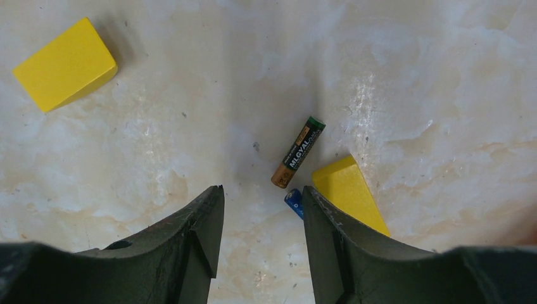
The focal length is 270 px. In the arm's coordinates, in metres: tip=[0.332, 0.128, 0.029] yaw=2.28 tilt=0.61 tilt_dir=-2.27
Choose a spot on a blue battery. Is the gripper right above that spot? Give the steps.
Blue battery: at (293, 197)
Where the gripper would land: (264, 182)
Gap right in the picture ≈ 0.018 m
Gap up in the picture ≈ -0.007 m
Picture right, in the arm's axes = (cos(yaw), sin(yaw)) = (cos(2.28), sin(2.28)) = (-0.651, 0.759)
Picture up, in the arm's axes = (-sin(yaw), cos(yaw)) = (-0.759, -0.651)
Move = gap right · picture right + gap up · picture up = 0.018 · (-0.651, 0.759) + (-0.007) · (-0.759, -0.651) = (-0.006, 0.018) m
New position = tip + move = (0.332, 0.128) + (-0.006, 0.018) = (0.326, 0.146) m
Length of the move = √((-0.006)² + 0.018²) = 0.019 m
Lined up (within 0.02 m)? 0.019 < 0.02, so yes
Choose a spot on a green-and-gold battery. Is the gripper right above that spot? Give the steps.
Green-and-gold battery: at (314, 126)
Where the gripper would land: (264, 182)
Gap right in the picture ≈ 0.027 m
Gap up in the picture ≈ 0.036 m
Picture right, in the arm's axes = (cos(yaw), sin(yaw)) = (cos(2.28), sin(2.28)) = (-0.651, 0.759)
Picture up, in the arm's axes = (-sin(yaw), cos(yaw)) = (-0.759, -0.651)
Move = gap right · picture right + gap up · picture up = 0.027 · (-0.651, 0.759) + 0.036 · (-0.759, -0.651) = (-0.045, -0.003) m
New position = tip + move = (0.332, 0.128) + (-0.045, -0.003) = (0.287, 0.125) m
Length of the move = √((-0.045)² + (-0.003)²) = 0.045 m
Lined up (within 0.02 m)? 0.045 ≥ 0.02, so no
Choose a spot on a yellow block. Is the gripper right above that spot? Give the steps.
Yellow block: at (71, 66)
Where the gripper would land: (264, 182)
Gap right in the picture ≈ -0.095 m
Gap up in the picture ≈ 0.064 m
Picture right, in the arm's axes = (cos(yaw), sin(yaw)) = (cos(2.28), sin(2.28)) = (-0.651, 0.759)
Picture up, in the arm's axes = (-sin(yaw), cos(yaw)) = (-0.759, -0.651)
Move = gap right · picture right + gap up · picture up = -0.095 · (-0.651, 0.759) + 0.064 · (-0.759, -0.651) = (0.013, -0.114) m
New position = tip + move = (0.332, 0.128) + (0.013, -0.114) = (0.345, 0.014) m
Length of the move = √(0.013² + (-0.114)²) = 0.115 m
Lined up (within 0.02 m)? 0.115 ≥ 0.02, so no
